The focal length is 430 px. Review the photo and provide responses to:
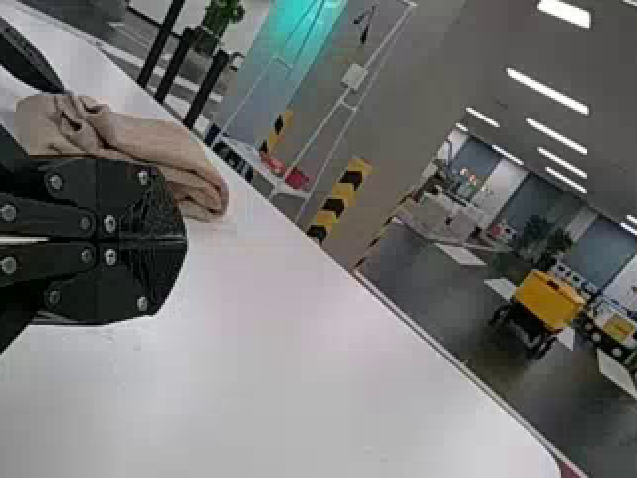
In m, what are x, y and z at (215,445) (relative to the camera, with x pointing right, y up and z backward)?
(-0.063, -0.128, -0.269)

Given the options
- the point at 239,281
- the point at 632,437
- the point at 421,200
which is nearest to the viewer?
the point at 239,281

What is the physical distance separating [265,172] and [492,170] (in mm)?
6147

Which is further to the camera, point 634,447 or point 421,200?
point 421,200

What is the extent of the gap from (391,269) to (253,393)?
3.929m

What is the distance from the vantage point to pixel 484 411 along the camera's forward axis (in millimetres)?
498

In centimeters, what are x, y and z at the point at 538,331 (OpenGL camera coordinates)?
(228.3, -96.0, -439.8)

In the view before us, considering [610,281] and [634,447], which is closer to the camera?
[634,447]

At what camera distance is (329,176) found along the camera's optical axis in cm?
250.1

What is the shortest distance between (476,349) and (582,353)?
3.410 m

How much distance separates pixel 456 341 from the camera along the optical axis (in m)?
3.472

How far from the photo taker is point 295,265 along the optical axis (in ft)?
1.862

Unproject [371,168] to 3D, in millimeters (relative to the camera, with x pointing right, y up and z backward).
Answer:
(304, 406, -2472)

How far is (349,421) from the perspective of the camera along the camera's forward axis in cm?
35.5

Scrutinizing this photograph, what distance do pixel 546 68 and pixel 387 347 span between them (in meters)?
5.686

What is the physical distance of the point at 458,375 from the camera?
54.3 cm

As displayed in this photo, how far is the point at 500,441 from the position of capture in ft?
1.500

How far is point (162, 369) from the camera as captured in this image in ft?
0.982

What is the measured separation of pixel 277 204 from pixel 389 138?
0.770 m

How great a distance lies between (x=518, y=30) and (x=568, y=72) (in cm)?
269.5

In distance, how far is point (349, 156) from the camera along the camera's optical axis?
2446 mm

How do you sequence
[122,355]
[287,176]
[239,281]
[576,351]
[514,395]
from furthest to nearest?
[576,351], [514,395], [287,176], [239,281], [122,355]

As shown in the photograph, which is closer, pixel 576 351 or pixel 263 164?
pixel 263 164
